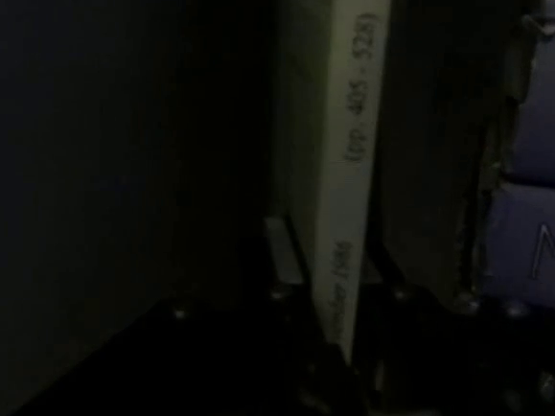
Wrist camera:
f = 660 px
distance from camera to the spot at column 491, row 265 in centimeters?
About 20.7 centimeters.

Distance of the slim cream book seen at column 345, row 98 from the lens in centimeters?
About 11.5 centimeters.

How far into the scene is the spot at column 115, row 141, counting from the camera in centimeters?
About 16.9 centimeters.

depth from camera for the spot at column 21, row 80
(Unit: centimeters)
About 12.7 centimeters.

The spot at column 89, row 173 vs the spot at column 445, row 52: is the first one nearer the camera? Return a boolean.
True

